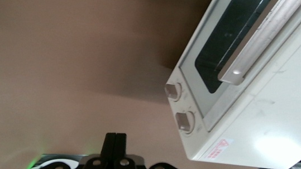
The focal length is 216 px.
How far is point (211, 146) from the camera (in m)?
0.31
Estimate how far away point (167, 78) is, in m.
0.50
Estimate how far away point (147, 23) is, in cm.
41.0
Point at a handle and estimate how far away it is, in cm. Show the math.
Position in the image: (263, 37)
Opposite edges: (256, 21), (275, 35)
Span in the image = √((275 - 256)² + (35 - 21)²) = 24 px
Actual span ≈ 2.5 cm
Distance = focal length · actual span / span in the image = 216 · 2.5 / 24 = 22.5 cm
